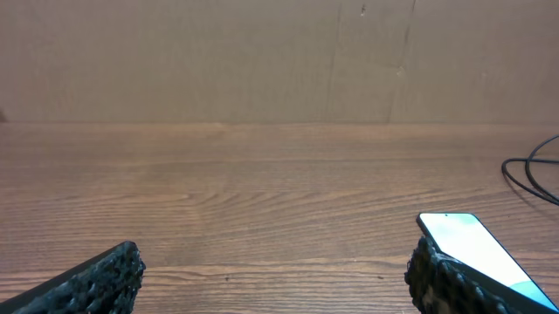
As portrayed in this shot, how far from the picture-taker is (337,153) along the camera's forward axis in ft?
1.682

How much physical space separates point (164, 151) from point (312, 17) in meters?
0.371

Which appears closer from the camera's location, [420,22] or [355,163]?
[355,163]

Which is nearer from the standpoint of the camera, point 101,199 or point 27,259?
point 27,259

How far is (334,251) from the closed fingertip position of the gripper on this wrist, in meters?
0.242

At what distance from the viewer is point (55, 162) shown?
460mm

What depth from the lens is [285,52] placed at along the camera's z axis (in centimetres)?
56.6

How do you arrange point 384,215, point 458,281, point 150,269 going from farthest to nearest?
point 384,215 → point 150,269 → point 458,281

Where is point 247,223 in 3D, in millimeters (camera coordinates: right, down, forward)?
(-40, 82, 352)

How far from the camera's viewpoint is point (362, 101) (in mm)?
626

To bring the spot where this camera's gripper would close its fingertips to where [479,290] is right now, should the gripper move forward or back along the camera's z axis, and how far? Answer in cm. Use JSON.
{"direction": "back", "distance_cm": 3.0}

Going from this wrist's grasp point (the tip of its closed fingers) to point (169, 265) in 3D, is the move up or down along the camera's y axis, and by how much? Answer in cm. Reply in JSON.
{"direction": "down", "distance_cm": 7.9}

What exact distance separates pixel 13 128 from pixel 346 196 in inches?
26.01

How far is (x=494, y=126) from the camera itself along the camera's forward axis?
0.647 m

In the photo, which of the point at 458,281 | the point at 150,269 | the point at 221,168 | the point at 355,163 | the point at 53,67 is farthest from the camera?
the point at 53,67

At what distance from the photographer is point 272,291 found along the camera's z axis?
27.3 cm

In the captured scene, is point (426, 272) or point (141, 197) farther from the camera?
point (141, 197)

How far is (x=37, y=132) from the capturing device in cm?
55.6

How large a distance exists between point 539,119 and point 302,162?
2.071ft

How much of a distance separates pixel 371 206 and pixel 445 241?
0.096 meters

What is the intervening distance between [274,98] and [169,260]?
0.403 m

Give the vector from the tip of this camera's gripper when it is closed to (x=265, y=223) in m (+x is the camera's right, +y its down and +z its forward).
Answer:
(-0.018, 0.049, 0.258)

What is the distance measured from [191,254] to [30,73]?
53.6cm

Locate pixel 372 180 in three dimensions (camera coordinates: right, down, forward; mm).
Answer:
(145, 35, 444)

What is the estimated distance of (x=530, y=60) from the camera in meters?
0.609

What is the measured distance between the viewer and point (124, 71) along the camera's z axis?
1.840 ft

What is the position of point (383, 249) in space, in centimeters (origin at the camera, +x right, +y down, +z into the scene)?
(11.9, 10.6, 32.3)
